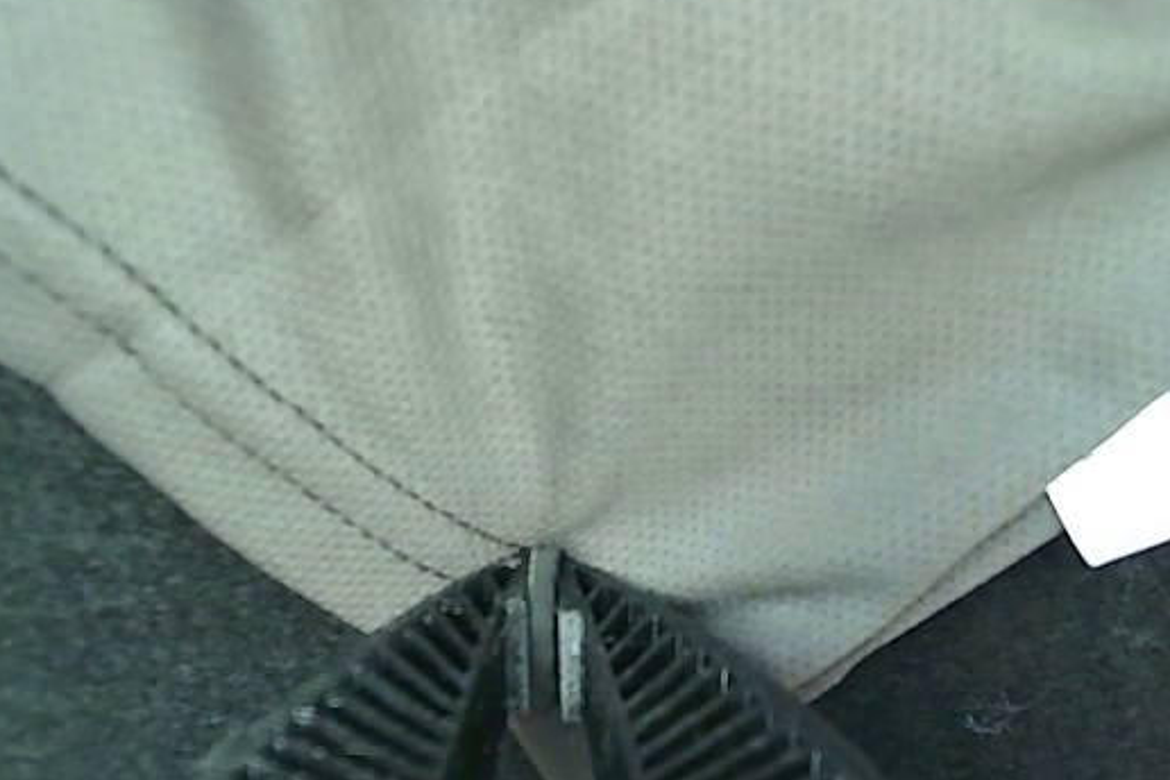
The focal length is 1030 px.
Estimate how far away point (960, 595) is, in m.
0.151
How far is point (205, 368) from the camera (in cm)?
14.0
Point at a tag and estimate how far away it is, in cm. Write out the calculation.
Location: (1137, 479)
Opposite edges: (1109, 438), (1158, 546)
Size in the image = √((1158 − 1109)² + (546 − 438)²) = 119 px
Real size ≈ 1.7 cm
Depth = focal length × real size ÷ size in the image = 1030 × 1.7 ÷ 119 = 14.7 cm
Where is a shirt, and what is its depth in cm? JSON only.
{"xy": [733, 216], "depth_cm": 13.4}
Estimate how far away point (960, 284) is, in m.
0.140
